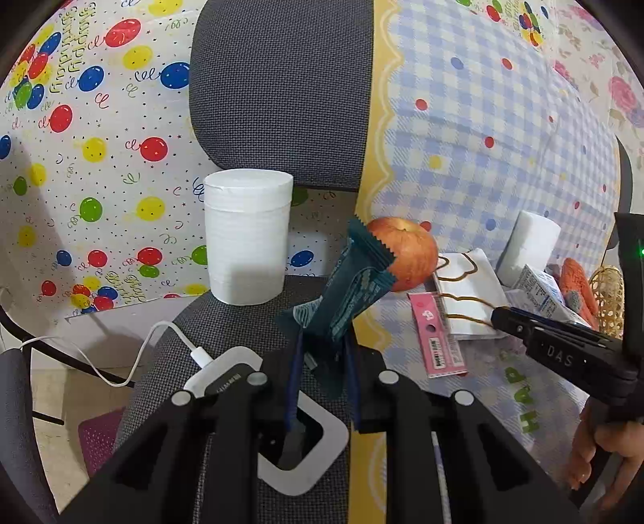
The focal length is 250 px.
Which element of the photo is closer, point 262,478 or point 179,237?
point 262,478

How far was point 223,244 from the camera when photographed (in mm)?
176

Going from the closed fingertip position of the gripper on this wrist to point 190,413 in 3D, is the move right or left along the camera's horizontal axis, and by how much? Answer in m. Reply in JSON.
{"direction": "left", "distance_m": 0.039}

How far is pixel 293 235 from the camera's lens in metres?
0.429

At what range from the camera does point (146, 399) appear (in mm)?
120

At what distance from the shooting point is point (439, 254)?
27.0 cm

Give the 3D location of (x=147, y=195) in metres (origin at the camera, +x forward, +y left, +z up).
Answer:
(0.288, 0.255, 0.113)

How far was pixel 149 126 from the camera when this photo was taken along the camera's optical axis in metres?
0.226

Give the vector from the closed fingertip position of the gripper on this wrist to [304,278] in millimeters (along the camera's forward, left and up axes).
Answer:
(120, 16, 29)

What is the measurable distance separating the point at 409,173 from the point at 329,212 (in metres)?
0.213

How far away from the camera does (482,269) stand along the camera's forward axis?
234mm

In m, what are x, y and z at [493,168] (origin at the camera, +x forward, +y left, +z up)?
(0.200, -0.184, 0.110)

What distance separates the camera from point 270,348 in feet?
0.585

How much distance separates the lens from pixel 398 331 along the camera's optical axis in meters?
0.202

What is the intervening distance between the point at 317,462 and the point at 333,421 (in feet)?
0.093

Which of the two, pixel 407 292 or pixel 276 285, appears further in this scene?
pixel 407 292

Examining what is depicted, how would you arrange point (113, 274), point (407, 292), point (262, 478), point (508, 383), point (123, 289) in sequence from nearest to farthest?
point (262, 478) < point (508, 383) < point (407, 292) < point (113, 274) < point (123, 289)

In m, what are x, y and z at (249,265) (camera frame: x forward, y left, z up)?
(0.188, 0.056, 0.005)

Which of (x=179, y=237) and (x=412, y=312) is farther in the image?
(x=179, y=237)

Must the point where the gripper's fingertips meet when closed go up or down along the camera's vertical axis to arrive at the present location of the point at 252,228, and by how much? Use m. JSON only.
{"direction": "up", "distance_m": 0.066}

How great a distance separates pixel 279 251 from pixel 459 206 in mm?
198

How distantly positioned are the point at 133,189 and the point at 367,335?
366 mm

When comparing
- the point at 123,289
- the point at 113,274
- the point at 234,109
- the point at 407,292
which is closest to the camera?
the point at 234,109

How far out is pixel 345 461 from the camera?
118 millimetres

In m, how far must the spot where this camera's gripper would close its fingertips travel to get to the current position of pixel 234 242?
0.096

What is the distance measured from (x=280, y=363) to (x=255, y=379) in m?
0.014

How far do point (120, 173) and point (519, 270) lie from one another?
56.0 cm
